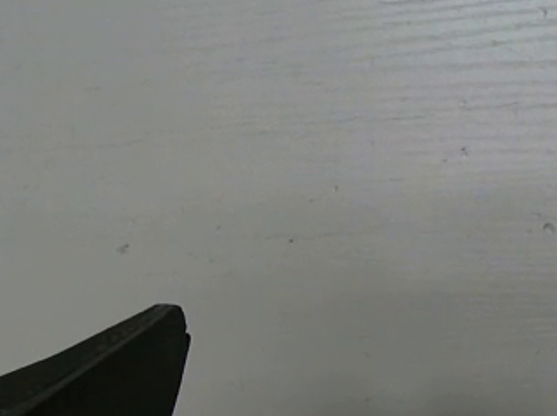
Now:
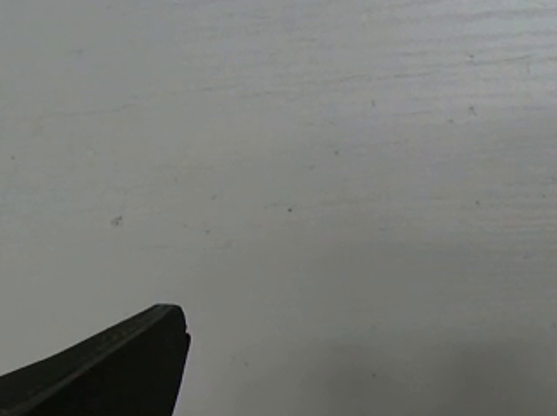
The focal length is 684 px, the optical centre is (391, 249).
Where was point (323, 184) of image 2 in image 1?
[323, 217]
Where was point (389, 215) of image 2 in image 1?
[385, 247]
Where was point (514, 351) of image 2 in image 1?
[501, 377]
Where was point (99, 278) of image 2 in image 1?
[102, 303]
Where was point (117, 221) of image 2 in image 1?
[123, 248]
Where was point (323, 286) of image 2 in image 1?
[320, 314]
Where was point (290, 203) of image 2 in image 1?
[291, 234]
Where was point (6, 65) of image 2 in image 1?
[24, 99]
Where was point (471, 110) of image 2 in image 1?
[462, 150]
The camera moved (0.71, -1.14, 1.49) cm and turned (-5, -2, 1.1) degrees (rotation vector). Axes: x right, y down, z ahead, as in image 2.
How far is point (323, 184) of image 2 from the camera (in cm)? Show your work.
Match in image 1: (323, 217)
Lens distortion: small
With the camera's turn undone = (323, 217) rotated by (5, 2, -1.1) degrees = (345, 158)
Shift in y = 158 - 184 = -26 px
Pixels from centre = 158 - 249 = -91 px
Depth = (focal length · move down - pixels from centre · move ahead) / shift = (684 · (-1.14) - (-91) · 1.49) / (-26) = (-779.76 - (-135.59)) / (-26) = -644.17 / (-26) = 24.8 cm
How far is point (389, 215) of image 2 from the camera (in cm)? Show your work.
Match in image 1: (385, 247)
Lens distortion: small
With the camera's turn undone = (385, 247) rotated by (5, 2, -1.1) degrees = (408, 187)
Shift in y = 187 - 215 = -28 px
Pixels from centre = 187 - 249 = -62 px
Depth = (focal length · move down - pixels from centre · move ahead) / shift = (684 · (-1.14) - (-62) · 1.49) / (-28) = (-779.76 - (-92.38)) / (-28) = -687.38 / (-28) = 24.5 cm
